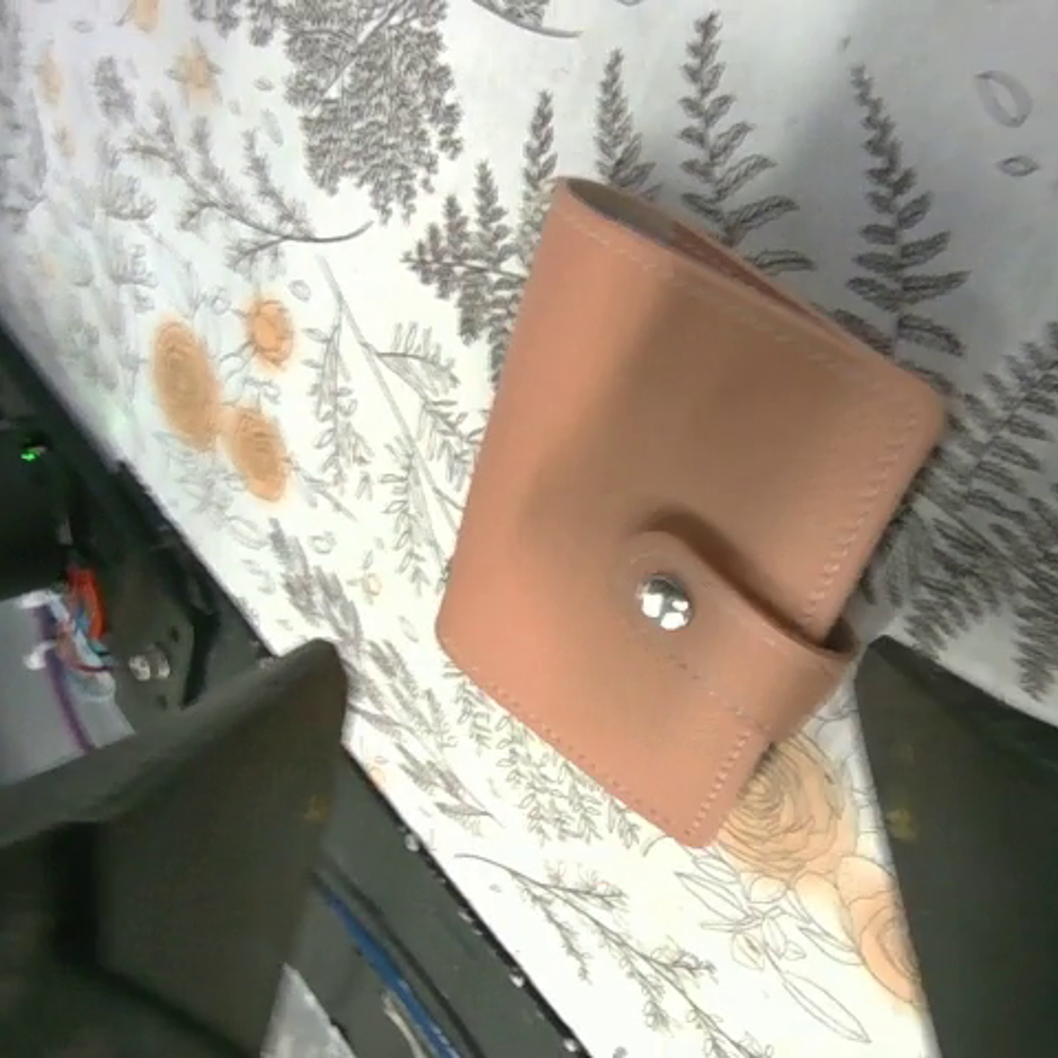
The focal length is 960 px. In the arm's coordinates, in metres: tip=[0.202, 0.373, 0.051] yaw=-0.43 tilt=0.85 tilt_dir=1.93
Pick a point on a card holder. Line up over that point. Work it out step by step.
Card holder: at (708, 435)
Spot straight below the gripper: (664, 622)
Gap right in the image ~ 0.008 m
Gap up in the image ~ 0.033 m
Image right, in the arm's axes = (cos(yaw), sin(yaw)) = (cos(-0.43), sin(-0.43)) = (0.909, -0.417)
Image up, in the arm's axes = (-sin(yaw), cos(yaw)) = (0.417, 0.909)
Move = gap right * image right + gap up * image up = 0.008 * (0.909, -0.417) + 0.033 * (0.417, 0.909) = (0.021, 0.027) m
Target = tip + move = (0.202, 0.373) + (0.021, 0.027) = (0.223, 0.400) m
Length of the move = sqrt(0.021**2 + 0.027**2) = 0.034 m
Lined up before moving (within 0.02 m)? 0.034 >= 0.02, so no
